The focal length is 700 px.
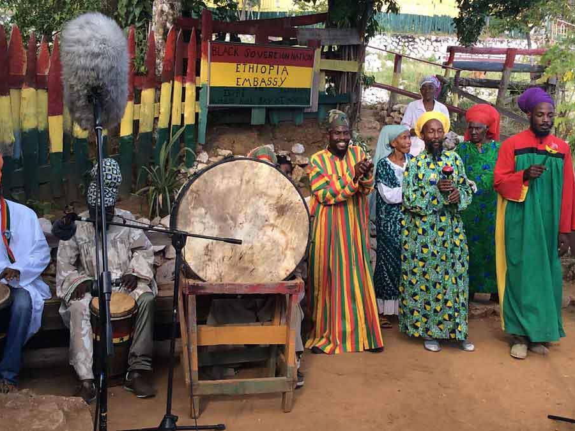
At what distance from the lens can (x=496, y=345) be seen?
19.5ft

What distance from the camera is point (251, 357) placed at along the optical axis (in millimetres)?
5100

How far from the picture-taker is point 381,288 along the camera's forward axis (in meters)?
6.17

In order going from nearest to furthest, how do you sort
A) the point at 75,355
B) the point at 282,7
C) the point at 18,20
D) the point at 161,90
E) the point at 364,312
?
the point at 75,355 < the point at 364,312 < the point at 161,90 < the point at 18,20 < the point at 282,7

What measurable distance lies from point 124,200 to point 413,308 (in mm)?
3138

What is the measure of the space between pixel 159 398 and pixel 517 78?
60.7 ft

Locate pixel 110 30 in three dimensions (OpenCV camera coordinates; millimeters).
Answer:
(-861, -905, 3480)

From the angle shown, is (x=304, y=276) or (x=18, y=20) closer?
(x=304, y=276)

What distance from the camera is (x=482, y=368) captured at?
549 cm

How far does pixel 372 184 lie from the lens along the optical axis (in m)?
5.56

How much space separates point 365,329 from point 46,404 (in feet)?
8.93

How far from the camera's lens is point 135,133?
7.33m

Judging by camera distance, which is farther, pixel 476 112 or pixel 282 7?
pixel 282 7

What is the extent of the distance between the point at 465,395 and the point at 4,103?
14.5ft

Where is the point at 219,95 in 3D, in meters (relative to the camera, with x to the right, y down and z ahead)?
(-0.73, -1.29, 7.61)

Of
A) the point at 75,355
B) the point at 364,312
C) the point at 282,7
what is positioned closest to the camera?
the point at 75,355

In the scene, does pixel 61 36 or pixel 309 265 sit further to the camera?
pixel 309 265

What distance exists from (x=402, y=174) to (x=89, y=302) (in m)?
2.67

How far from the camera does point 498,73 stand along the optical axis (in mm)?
22392

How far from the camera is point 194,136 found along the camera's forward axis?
7.62 metres

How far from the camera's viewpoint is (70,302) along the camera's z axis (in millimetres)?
4864

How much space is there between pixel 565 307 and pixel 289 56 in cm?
406

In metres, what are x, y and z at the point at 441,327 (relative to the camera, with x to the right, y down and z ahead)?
(1.26, 0.92, 5.72)
